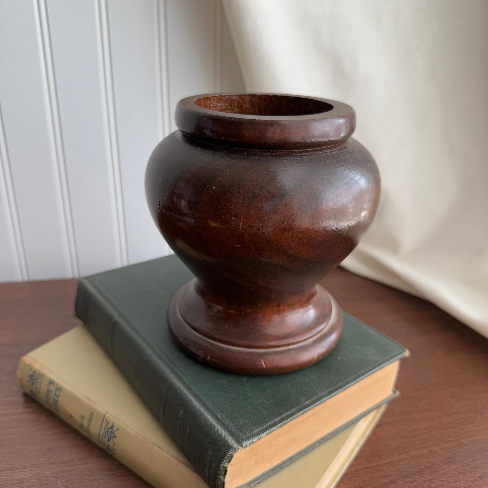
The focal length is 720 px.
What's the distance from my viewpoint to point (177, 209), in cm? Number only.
37.1
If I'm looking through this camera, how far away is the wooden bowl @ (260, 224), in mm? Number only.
355
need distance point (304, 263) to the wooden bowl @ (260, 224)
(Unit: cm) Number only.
3.5
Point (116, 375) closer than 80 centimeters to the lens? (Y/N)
Y
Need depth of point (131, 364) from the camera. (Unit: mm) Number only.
422
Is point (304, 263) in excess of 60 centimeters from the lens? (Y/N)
N
